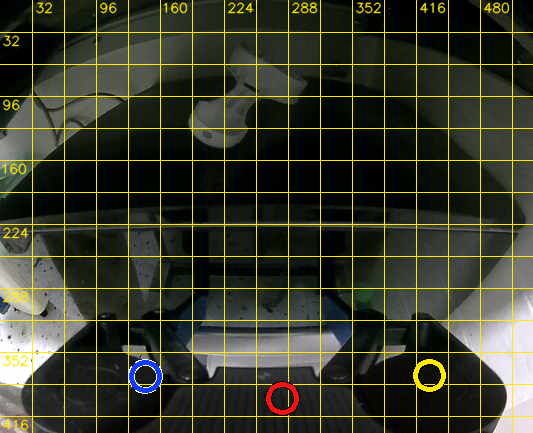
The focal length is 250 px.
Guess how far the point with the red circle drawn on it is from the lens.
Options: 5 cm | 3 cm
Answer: 5 cm
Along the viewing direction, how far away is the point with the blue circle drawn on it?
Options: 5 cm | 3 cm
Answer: 5 cm
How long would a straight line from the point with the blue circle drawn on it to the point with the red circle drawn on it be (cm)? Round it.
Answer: 3 cm
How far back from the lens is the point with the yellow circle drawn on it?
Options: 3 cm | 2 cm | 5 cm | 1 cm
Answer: 5 cm
